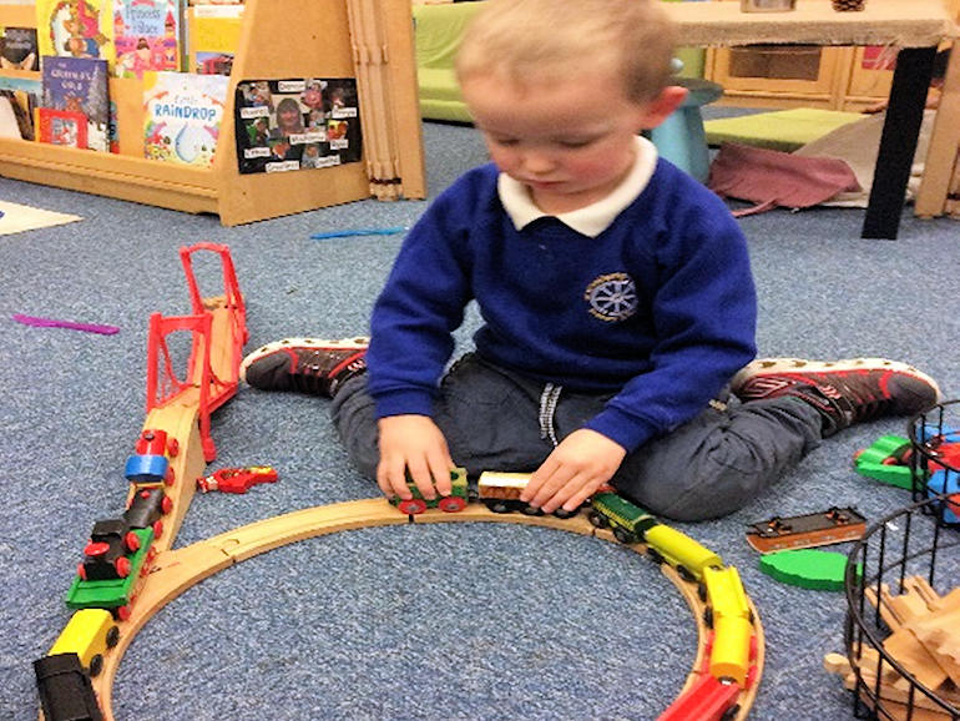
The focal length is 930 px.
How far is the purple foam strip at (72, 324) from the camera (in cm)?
126.3
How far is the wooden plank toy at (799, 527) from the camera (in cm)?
74.9
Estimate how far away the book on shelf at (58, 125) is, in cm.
207.4
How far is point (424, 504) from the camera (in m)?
0.784
